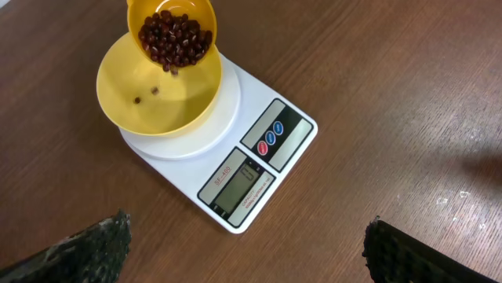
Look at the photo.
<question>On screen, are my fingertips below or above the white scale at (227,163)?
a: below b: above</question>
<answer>a</answer>
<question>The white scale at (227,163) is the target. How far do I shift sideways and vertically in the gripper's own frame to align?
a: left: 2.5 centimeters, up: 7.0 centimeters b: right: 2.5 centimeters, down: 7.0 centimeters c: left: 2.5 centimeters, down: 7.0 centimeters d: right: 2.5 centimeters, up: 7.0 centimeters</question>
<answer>c</answer>
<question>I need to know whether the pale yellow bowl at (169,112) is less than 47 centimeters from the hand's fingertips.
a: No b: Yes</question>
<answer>b</answer>
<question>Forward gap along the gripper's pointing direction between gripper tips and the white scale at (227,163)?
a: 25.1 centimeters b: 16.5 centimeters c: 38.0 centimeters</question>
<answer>b</answer>
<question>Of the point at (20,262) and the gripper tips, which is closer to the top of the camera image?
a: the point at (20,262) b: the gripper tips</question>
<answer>b</answer>
